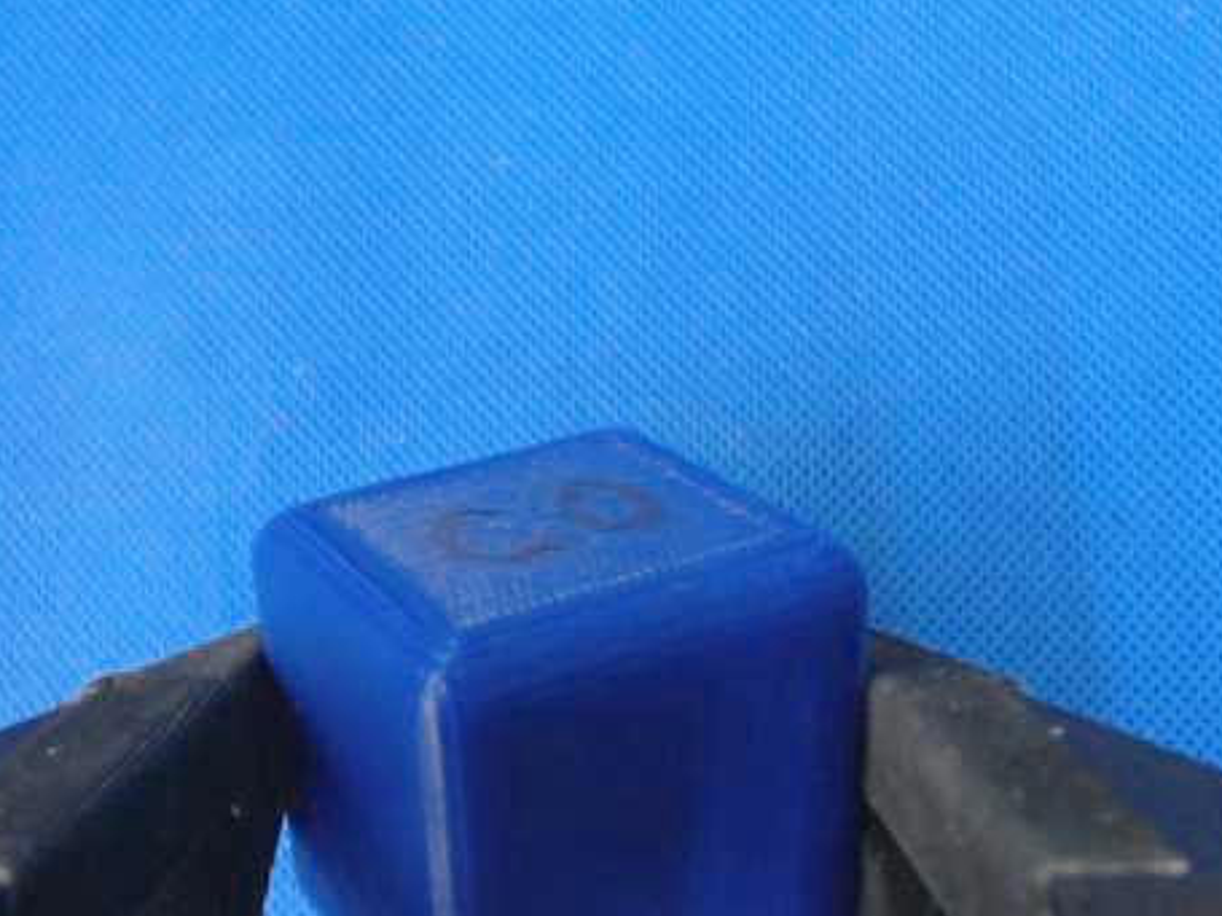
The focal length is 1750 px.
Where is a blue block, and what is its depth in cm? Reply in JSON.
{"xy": [562, 748], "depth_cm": 11.8}
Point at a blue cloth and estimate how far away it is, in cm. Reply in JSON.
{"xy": [922, 251], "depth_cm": 19.7}
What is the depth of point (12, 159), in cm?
21.7
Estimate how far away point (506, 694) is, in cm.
11.4
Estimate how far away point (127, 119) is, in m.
0.215
